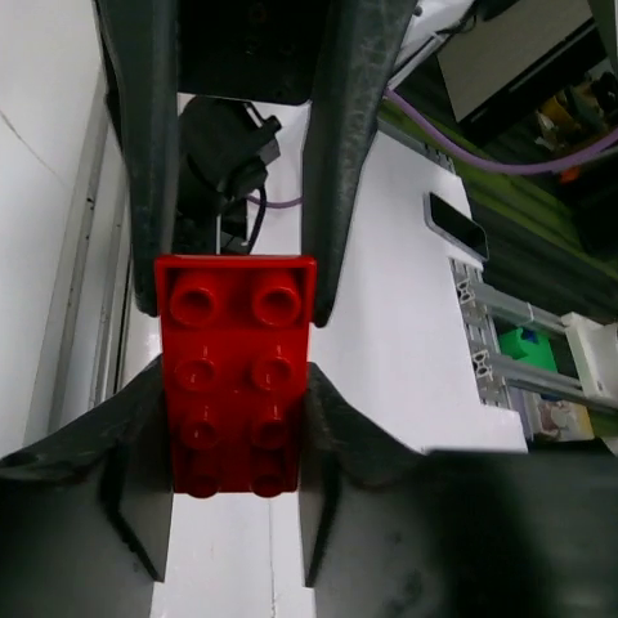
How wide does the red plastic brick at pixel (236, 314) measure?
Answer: 3.2 cm.
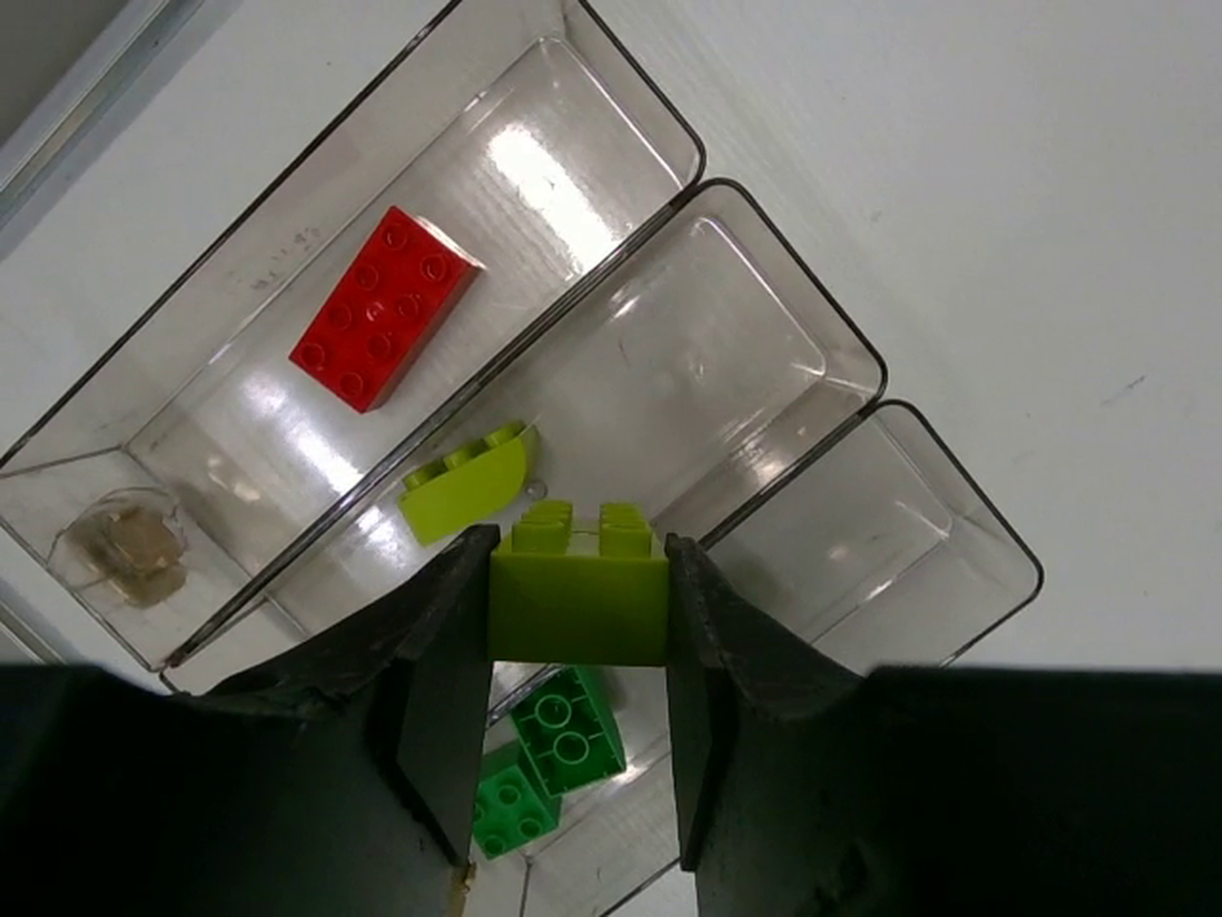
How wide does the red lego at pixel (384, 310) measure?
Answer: 3.4 cm.
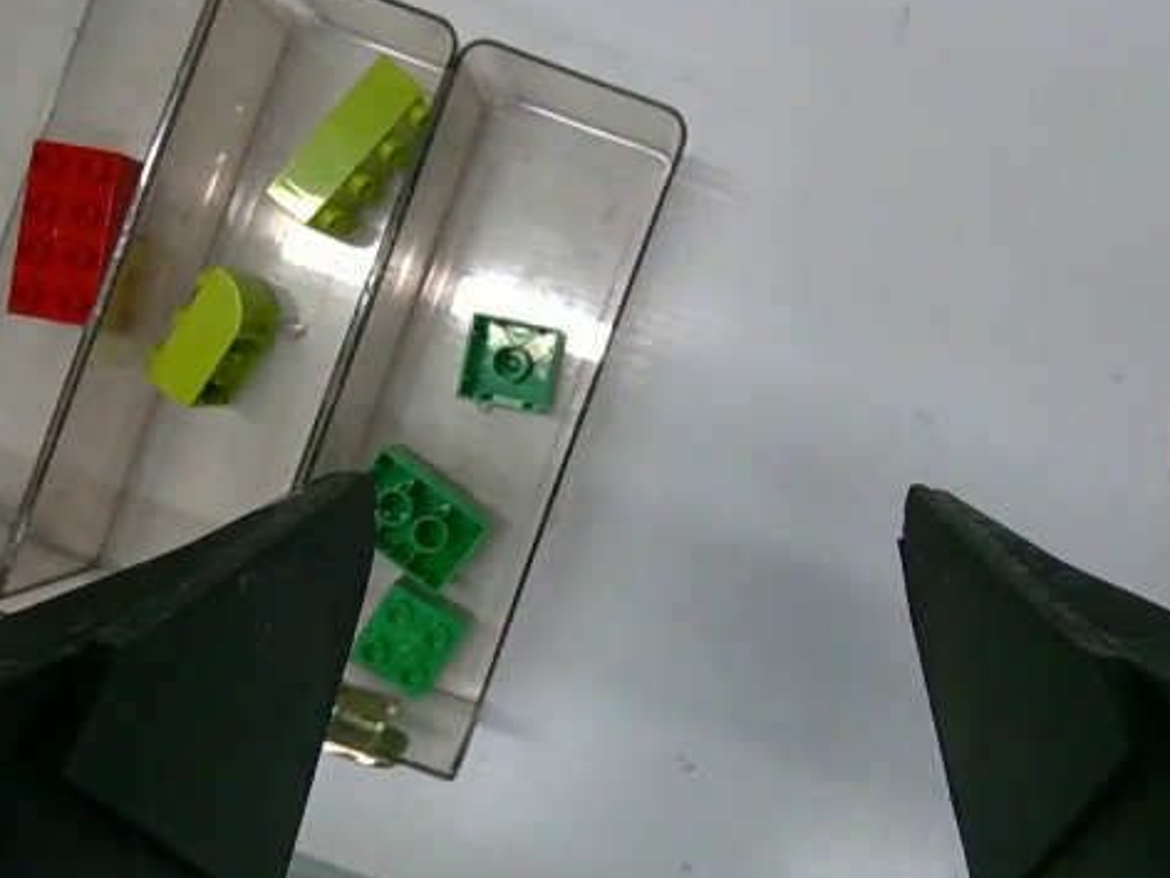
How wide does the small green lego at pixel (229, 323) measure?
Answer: 3.4 cm.
